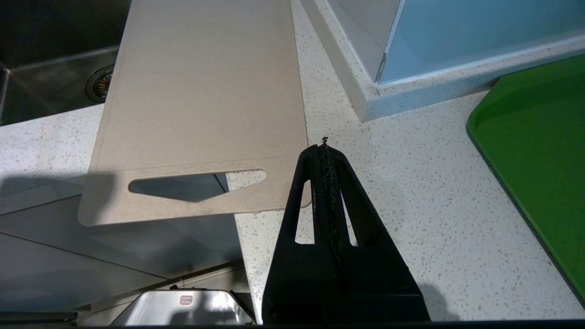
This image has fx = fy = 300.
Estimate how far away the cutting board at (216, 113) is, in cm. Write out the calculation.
Actual span ≈ 25.1 cm
Opposite edges: (103, 113), (304, 113)
Span in the image = 304 - 103 = 201 px
Depth = focal length · actual span / span in the image = 300 · 25.1 / 201 = 37.5 cm
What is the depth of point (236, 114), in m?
0.356
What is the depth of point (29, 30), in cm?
65.3
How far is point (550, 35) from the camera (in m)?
0.329
